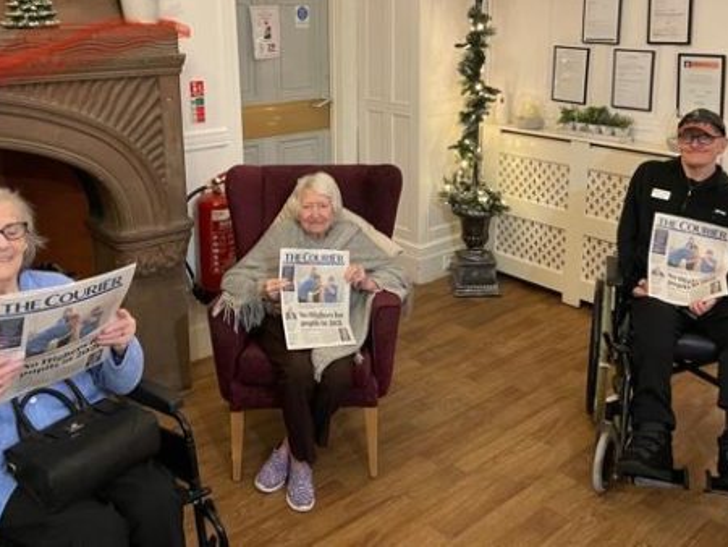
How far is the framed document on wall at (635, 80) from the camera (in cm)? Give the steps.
Edges: (632, 49), (632, 111)
Real size ≈ 30.3 cm
Size in pixels = 111 - 49 = 62 px
Focal length ≈ 840 px
Distance = focal length * real size / size in pixels = 840 * 30.3 / 62 = 410.5 cm
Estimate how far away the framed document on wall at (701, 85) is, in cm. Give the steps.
Edges: (680, 53), (680, 117)
Real size ≈ 29.1 cm
Size in pixels = 117 - 53 = 64 px
Distance = focal length * real size / size in pixels = 840 * 29.1 / 64 = 381.9 cm
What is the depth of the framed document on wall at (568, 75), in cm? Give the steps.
Edges: (572, 46), (568, 104)
Real size ≈ 30.3 cm
Size in pixels = sqrt((572 - 568)^2 + (104 - 46)^2) = 58 px
Distance = focal length * real size / size in pixels = 840 * 30.3 / 58 = 438.8 cm
